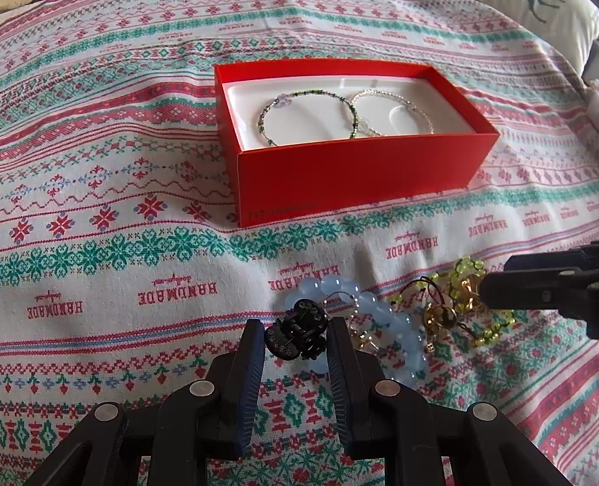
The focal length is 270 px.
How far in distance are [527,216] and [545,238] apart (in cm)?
2.6

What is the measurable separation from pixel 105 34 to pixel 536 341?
519 millimetres

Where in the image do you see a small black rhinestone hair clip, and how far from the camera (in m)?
[299,335], 0.120 m

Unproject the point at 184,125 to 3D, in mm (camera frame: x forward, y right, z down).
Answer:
(216, -87, -89)

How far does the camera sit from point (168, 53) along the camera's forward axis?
0.249 meters

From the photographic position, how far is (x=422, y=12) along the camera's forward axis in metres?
0.398

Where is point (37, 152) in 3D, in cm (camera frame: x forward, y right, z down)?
(17.4, -20.3, -7.0)

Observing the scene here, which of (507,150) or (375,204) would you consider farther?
(507,150)

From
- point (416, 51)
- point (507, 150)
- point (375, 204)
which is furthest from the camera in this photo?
point (416, 51)

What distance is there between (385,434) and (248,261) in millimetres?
126

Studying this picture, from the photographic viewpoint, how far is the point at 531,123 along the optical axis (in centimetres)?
31.2

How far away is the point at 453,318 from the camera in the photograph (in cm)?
16.5

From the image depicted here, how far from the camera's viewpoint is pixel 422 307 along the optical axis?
16.9cm

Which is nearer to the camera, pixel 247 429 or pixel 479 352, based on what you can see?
pixel 247 429

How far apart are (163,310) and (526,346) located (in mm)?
212

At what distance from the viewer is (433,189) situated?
0.213 metres

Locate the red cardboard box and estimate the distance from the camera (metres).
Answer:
(359,167), 0.169 metres

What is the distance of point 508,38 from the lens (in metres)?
0.372

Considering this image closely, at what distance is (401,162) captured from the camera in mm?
177
